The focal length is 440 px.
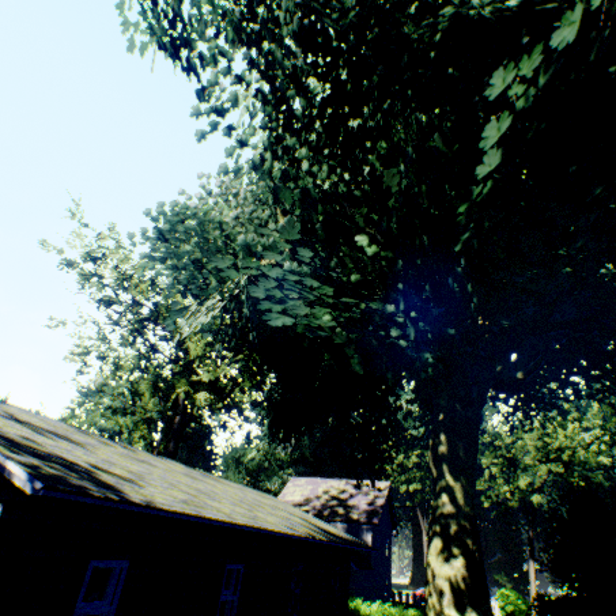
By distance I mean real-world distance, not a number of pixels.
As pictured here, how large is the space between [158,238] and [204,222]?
5.46 ft

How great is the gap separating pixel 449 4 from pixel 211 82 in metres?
5.98

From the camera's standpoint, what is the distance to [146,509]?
26.2 feet

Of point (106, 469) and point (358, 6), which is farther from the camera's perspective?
point (106, 469)

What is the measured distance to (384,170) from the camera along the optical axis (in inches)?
464

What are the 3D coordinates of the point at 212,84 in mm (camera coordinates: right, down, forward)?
(-2284, -5461, 10683)

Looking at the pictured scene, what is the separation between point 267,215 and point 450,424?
9162 mm

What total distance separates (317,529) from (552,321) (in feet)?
41.9

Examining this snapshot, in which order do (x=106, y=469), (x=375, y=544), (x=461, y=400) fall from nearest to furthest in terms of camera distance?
(x=106, y=469) → (x=461, y=400) → (x=375, y=544)

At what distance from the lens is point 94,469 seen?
8744 millimetres

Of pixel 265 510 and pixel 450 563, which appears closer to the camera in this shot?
pixel 450 563

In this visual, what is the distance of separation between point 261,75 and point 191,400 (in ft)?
74.6

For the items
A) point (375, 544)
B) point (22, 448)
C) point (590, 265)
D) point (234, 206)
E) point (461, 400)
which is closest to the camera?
point (590, 265)

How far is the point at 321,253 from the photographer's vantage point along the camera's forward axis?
46.1 ft

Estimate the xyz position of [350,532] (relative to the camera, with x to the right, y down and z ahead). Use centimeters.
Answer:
(409, 2089, 4107)

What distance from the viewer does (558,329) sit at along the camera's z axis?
37.2ft

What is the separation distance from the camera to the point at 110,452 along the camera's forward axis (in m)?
12.3

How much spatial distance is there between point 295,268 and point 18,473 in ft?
24.7

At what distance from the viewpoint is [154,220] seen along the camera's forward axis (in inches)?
549

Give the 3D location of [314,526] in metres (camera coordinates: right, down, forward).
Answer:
(0.37, 9.33, 18.93)

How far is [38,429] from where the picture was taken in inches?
413

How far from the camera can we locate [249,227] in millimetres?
14769

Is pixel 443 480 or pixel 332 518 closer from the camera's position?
pixel 443 480
